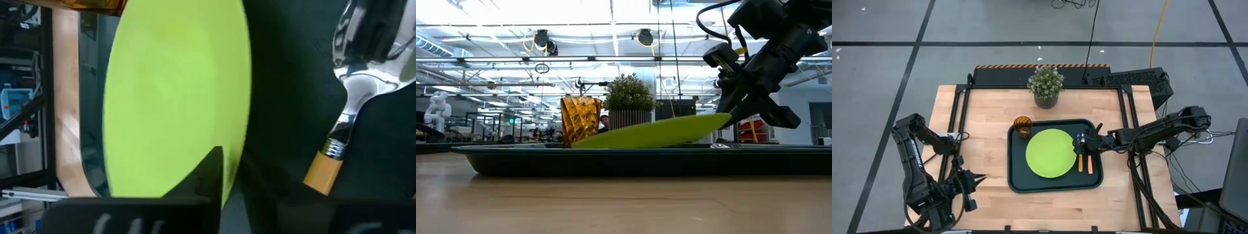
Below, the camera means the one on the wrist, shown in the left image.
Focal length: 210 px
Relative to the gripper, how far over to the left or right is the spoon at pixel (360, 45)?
Measured sideways from the fingers, the position of the spoon at pixel (360, 45) is 6.3 cm to the right.
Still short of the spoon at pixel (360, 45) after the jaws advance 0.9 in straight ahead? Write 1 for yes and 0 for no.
0
